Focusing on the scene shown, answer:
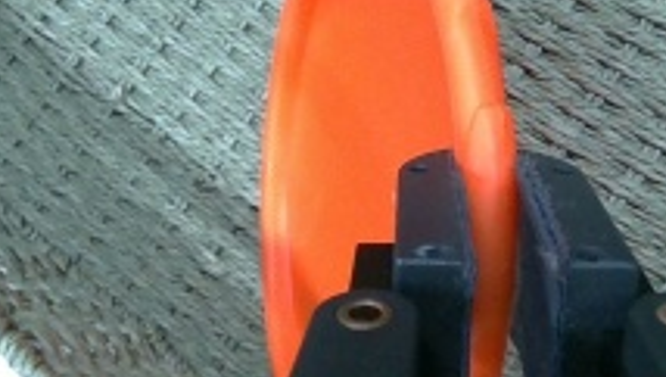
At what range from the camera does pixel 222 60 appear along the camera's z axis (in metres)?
0.260

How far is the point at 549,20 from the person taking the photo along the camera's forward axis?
0.222 metres

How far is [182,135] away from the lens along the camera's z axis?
258mm

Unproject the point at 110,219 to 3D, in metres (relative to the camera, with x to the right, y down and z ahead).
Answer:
(-0.080, 0.011, 0.261)

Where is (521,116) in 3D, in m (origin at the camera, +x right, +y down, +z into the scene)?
(0.063, -0.024, 0.219)

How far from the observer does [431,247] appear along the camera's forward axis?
0.076 meters

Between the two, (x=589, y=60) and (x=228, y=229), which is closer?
(x=589, y=60)

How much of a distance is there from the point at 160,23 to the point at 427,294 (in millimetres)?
226

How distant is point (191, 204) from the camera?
9.88 inches

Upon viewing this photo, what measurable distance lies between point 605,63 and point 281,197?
0.114 meters

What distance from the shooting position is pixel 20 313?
0.197 metres

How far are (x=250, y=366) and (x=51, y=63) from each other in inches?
5.82

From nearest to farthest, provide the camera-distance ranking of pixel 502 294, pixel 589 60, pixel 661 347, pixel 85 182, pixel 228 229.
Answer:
pixel 661 347
pixel 502 294
pixel 589 60
pixel 228 229
pixel 85 182

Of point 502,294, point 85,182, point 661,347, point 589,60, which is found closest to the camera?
point 661,347

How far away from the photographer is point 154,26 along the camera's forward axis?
0.273 metres

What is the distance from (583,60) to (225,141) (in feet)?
0.425

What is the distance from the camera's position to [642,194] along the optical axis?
20.2 centimetres

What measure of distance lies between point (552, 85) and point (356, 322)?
17.1 cm

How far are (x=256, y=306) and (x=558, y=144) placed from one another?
114mm

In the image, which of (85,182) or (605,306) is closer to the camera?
(605,306)

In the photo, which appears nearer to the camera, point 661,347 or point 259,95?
point 661,347

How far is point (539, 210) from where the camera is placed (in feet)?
0.276

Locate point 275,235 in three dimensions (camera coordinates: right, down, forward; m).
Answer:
(-0.017, 0.014, 0.216)
